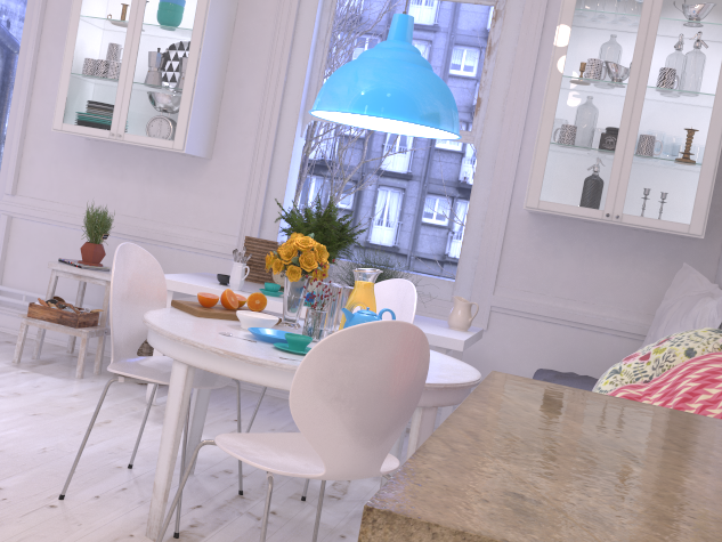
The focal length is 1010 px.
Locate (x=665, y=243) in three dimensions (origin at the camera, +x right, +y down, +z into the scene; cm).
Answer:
(151, -14, 518)

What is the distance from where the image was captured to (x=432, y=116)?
3.50 m

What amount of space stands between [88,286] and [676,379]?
4031 millimetres

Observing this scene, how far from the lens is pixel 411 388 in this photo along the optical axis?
2562 millimetres

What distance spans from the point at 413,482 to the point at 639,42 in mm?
4243

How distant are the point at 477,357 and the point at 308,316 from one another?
219 cm

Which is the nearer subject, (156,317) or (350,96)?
(156,317)

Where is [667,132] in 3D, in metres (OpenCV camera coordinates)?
(1.41, -0.64, 4.79)

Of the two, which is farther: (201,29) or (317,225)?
(201,29)

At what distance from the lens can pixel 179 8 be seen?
534cm

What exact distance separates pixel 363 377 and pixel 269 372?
0.52 metres

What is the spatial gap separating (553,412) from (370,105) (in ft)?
6.88

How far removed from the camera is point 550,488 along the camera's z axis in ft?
3.41

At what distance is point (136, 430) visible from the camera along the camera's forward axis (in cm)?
428

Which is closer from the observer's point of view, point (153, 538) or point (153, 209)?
point (153, 538)

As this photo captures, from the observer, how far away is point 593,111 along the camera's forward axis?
16.0 feet

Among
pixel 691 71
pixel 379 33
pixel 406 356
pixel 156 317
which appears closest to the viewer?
pixel 406 356

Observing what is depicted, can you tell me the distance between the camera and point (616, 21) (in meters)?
4.84

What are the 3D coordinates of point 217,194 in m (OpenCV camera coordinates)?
(-0.82, -0.44, 5.72)

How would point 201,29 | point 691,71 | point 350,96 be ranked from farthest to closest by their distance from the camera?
1. point 201,29
2. point 691,71
3. point 350,96

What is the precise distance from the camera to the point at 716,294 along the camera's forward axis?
4.77 metres

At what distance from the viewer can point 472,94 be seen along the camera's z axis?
554cm

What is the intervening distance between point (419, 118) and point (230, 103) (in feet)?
8.04
